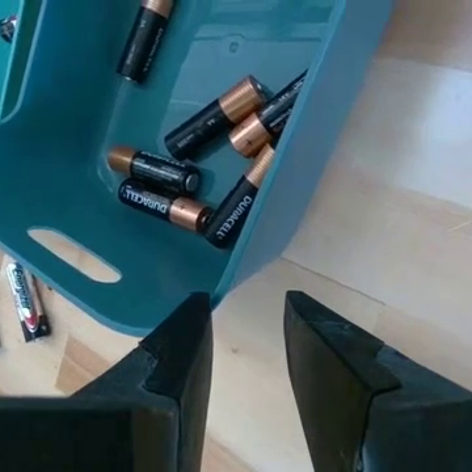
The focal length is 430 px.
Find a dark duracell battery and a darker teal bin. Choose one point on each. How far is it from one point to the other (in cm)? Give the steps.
Dark duracell battery: at (239, 104), depth: about 17.8 cm
Darker teal bin: at (32, 181), depth: about 18.9 cm
Gap across the image: about 9.6 cm
Depth gap = 18.9 - 17.8 = 1.1 cm
Distance = sqrt(gap across the image^2 + depth gap^2) = sqrt(9.6^2 + 1.1^2) = 9.7 cm
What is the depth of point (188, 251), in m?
0.191
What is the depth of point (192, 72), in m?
0.200
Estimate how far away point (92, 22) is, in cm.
19.7
